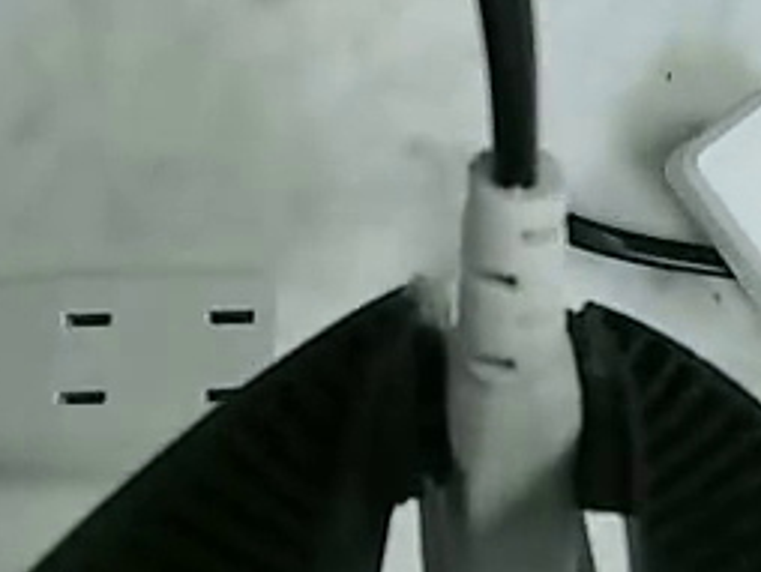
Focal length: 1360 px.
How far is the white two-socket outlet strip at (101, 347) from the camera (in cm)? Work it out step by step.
Real span ≈ 2.9 cm
Edge pixels: (98, 274), (106, 462)
Span in pixels = sqrt((106 - 98)^2 + (462 - 274)^2) = 188 px
Distance = focal length * real span / span in pixels = 1360 * 2.9 / 188 = 21.0 cm
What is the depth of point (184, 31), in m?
0.252
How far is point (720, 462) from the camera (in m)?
0.112
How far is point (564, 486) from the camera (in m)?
0.126
